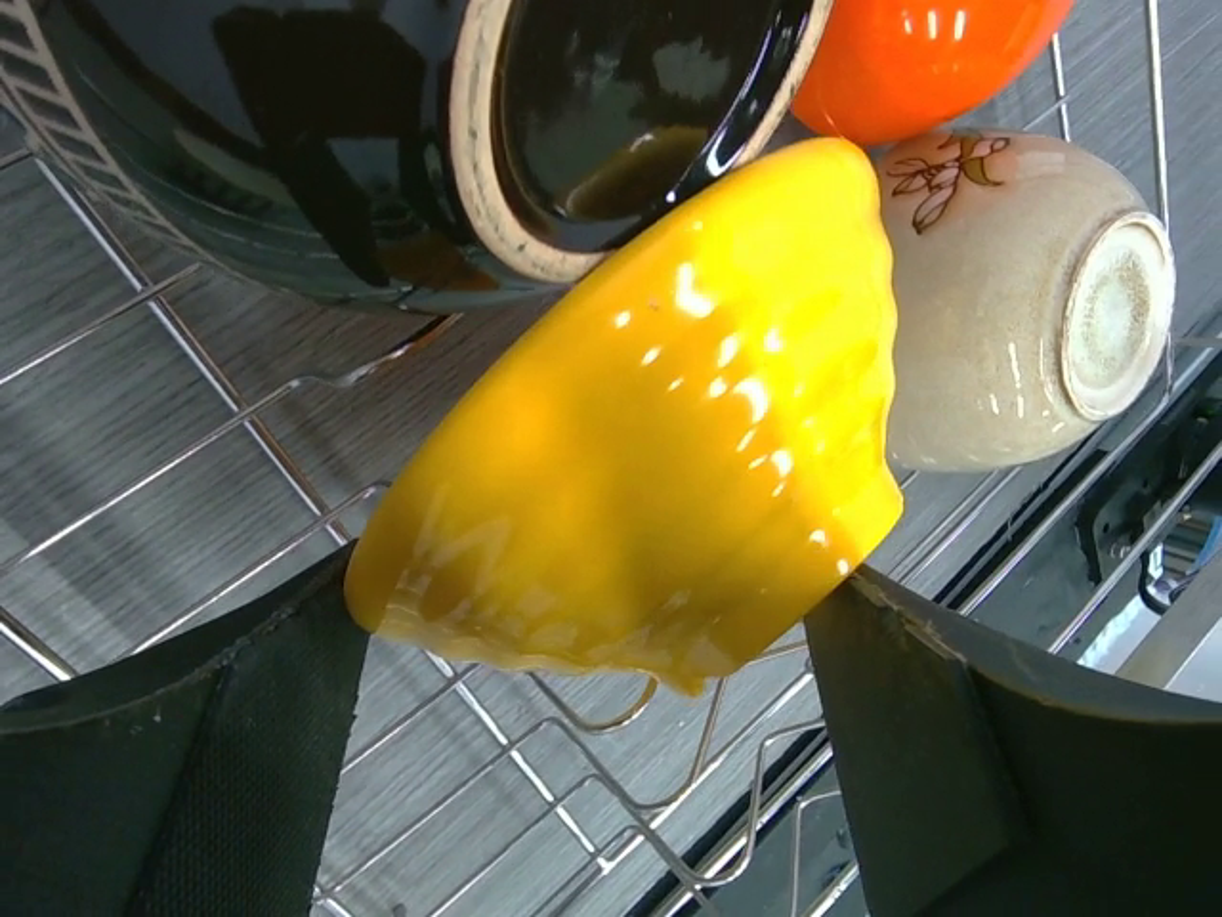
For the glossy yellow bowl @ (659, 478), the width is 8.4cm.
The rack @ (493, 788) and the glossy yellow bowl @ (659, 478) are 19.6cm apart.
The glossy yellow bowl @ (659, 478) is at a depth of 9.4cm.
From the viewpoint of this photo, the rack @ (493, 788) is 25.1cm away.
